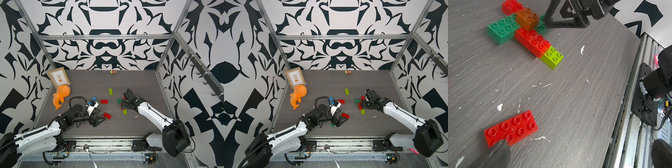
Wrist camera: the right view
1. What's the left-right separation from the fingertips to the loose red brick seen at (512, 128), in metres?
About 0.091 m left, I think.
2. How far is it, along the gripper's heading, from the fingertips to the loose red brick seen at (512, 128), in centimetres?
Roughly 8.5 cm.
